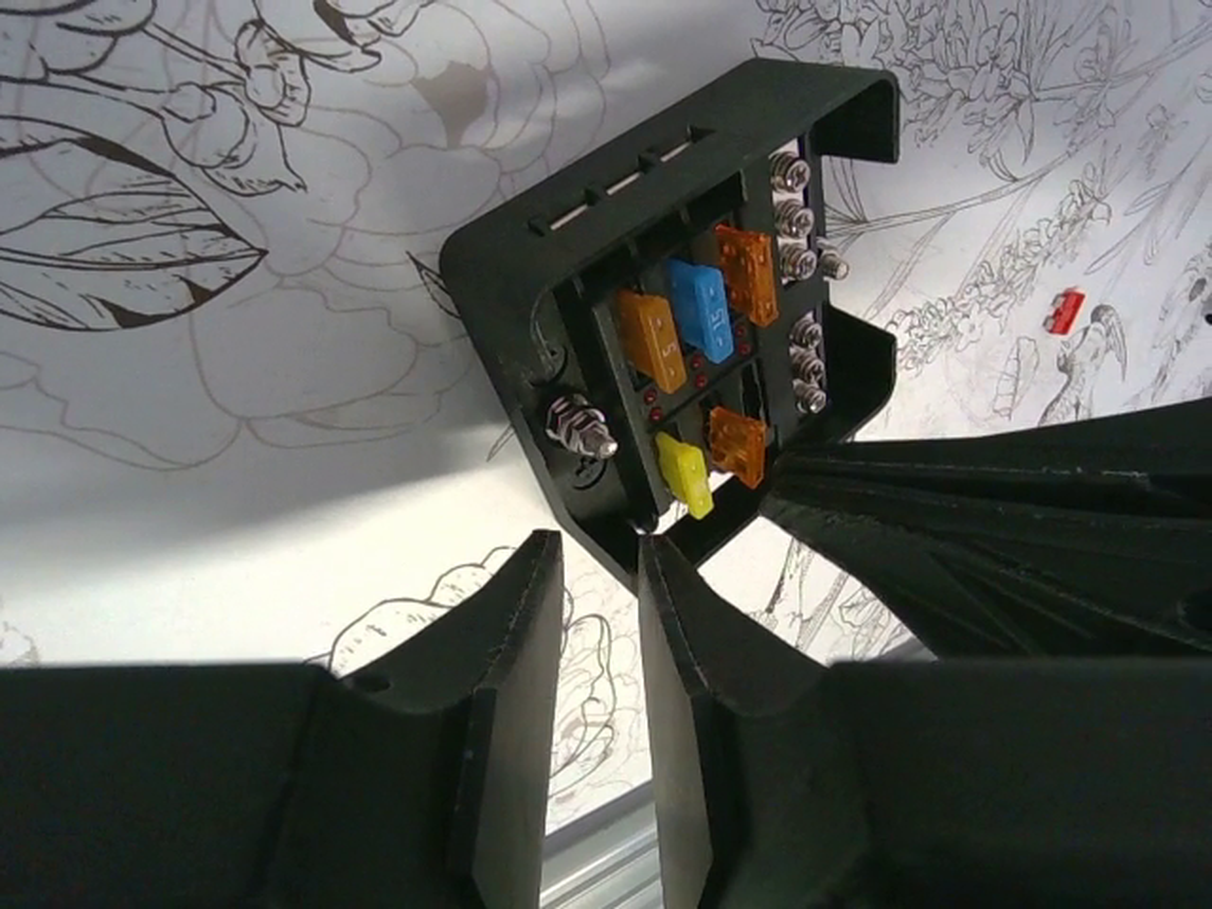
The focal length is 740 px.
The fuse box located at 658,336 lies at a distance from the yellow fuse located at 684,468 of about 3.2 cm.
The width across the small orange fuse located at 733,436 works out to 1.2 cm.
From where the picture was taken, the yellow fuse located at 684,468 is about 15.2 cm away.
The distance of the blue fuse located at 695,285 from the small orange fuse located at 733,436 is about 3.9 cm.
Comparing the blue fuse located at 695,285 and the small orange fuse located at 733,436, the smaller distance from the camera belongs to the blue fuse.
